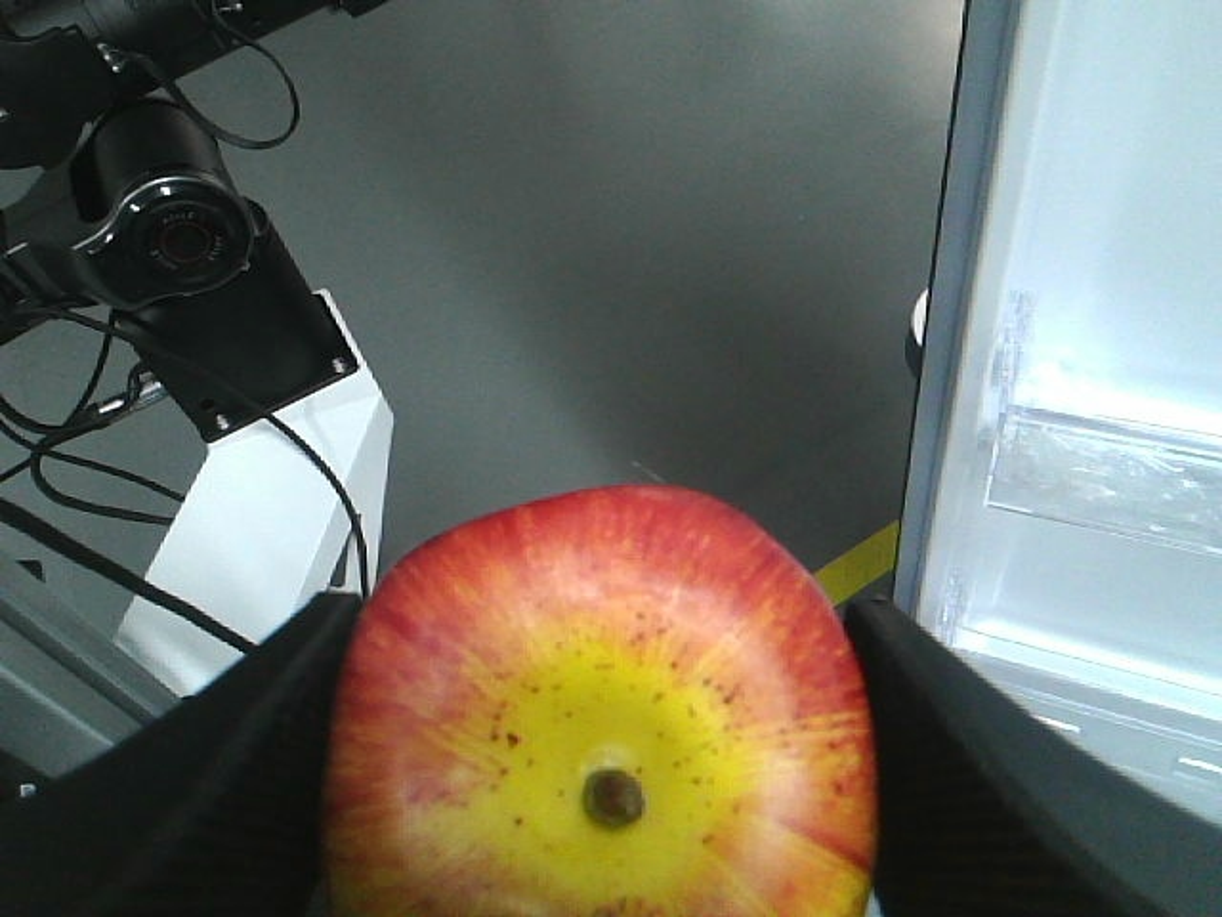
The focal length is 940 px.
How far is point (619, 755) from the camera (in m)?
0.092
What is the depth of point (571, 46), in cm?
244.9
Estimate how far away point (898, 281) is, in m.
1.640
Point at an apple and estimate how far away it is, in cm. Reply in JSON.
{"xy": [604, 715], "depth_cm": 9.2}
